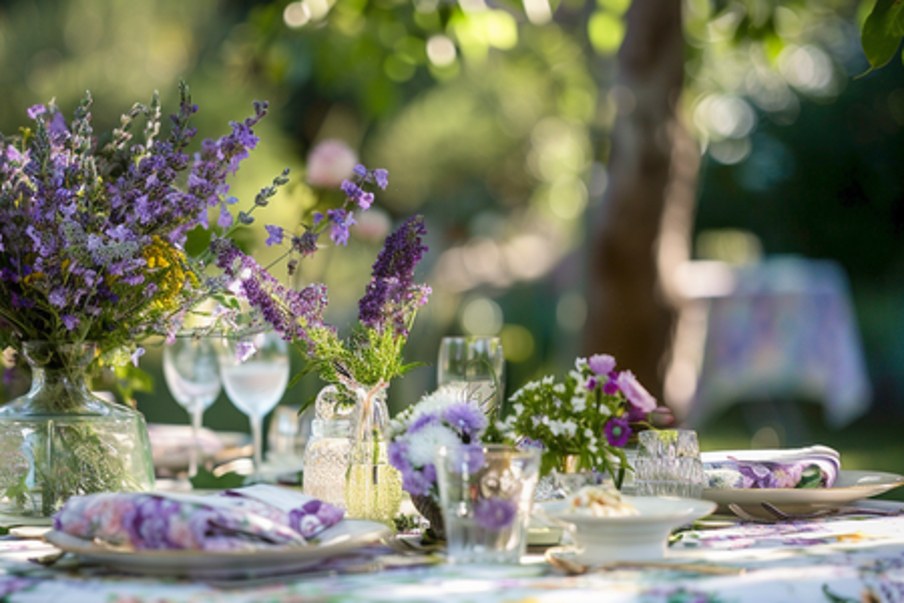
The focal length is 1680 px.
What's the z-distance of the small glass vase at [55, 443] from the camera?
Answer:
roughly 1.49 m
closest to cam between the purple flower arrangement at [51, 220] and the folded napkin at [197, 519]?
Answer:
the folded napkin
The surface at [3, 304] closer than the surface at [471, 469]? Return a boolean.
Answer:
false
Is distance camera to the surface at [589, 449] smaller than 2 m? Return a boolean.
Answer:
true
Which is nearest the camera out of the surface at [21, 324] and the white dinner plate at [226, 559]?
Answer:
the white dinner plate at [226, 559]
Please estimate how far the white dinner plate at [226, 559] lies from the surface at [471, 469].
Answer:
roughly 0.19 m
